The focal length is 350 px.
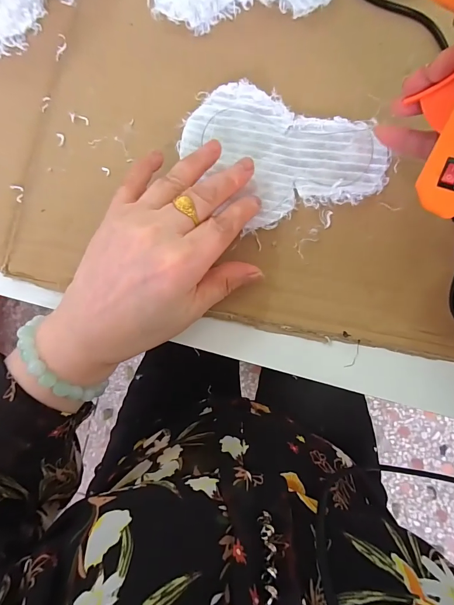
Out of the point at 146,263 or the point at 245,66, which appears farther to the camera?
the point at 245,66

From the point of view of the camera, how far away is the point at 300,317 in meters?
0.243

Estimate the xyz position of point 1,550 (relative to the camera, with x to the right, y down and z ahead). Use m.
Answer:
(-0.123, 0.136, 0.195)

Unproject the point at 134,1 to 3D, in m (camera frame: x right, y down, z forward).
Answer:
(-0.074, -0.244, 0.292)

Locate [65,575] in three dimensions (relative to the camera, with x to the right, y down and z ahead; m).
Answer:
(-0.080, 0.136, 0.175)

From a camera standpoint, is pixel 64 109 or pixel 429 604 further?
pixel 64 109

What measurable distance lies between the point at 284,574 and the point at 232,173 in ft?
0.779

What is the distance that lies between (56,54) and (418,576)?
1.429 ft

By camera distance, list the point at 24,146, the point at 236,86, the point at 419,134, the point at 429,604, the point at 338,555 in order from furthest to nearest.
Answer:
the point at 24,146, the point at 236,86, the point at 419,134, the point at 338,555, the point at 429,604

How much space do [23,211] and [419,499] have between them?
110.3 cm

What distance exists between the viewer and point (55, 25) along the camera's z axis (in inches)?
11.76

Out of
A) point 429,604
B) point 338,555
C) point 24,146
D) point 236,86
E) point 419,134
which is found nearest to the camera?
point 429,604

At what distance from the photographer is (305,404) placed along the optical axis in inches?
17.27

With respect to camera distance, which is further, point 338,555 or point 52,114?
point 52,114

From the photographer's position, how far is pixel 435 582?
17.3 centimetres

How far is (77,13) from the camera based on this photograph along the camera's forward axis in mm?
300

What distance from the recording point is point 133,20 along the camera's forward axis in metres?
0.290

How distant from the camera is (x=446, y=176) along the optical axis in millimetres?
186

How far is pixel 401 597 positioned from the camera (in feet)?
0.555

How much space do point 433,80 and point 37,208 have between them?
10.90 inches

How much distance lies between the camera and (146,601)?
0.493ft

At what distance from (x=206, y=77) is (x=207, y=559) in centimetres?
32.4

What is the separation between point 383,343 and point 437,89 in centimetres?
15.1
